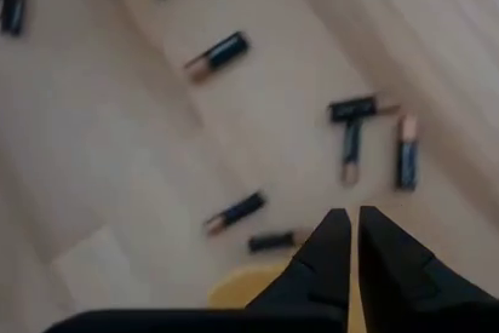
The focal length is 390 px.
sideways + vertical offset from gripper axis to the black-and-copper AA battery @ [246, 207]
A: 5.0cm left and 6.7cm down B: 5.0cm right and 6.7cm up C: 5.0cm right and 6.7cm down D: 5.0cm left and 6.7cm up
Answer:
A
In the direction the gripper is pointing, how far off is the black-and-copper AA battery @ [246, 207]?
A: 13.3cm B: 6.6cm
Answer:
A
